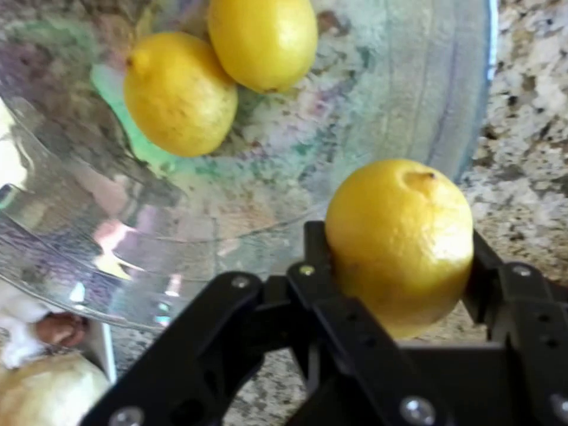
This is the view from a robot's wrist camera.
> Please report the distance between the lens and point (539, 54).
~25.9 cm
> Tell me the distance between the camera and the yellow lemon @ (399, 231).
~12.7 cm
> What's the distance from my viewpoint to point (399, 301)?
~12.9 cm
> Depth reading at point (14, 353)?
~37.2 cm
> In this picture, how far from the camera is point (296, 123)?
~29.6 cm
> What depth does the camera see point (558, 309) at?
~9.6 cm
